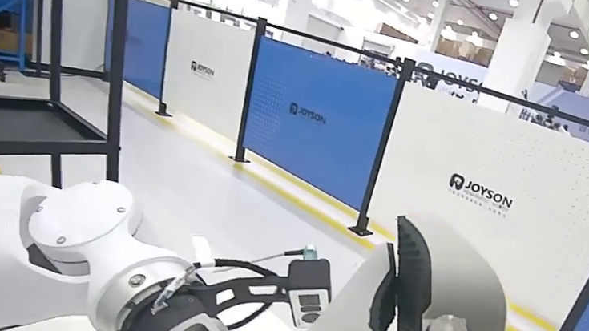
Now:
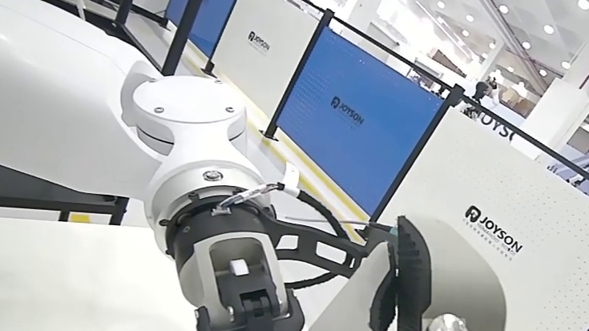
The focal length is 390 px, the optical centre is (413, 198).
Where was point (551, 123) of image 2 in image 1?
[514, 66]
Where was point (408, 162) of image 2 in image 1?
[381, 149]
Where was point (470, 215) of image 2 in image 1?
[455, 184]
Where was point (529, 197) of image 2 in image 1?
[507, 151]
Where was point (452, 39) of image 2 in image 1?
[394, 9]
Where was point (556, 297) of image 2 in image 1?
[559, 239]
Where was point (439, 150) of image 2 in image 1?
[408, 129]
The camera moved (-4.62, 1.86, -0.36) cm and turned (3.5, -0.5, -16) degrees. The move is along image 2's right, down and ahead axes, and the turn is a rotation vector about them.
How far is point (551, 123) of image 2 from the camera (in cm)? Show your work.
In image 1: (514, 66)
Lens distortion: small
Corrected for the turn = (514, 66) rotated by (-3.5, 0.5, 16) degrees = (545, 124)
Parallax in x = 545 − 551 = -6 px, too small to triangulate
Estimated depth ≈ 348.8 cm
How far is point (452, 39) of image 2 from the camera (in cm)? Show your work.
In image 1: (394, 9)
Lens distortion: small
Corrected for the turn = (394, 9) rotated by (-3.5, 0.5, 16) degrees = (446, 40)
Parallax in x = 446 − 452 = -6 px, too small to triangulate
Estimated depth ≈ 482.0 cm
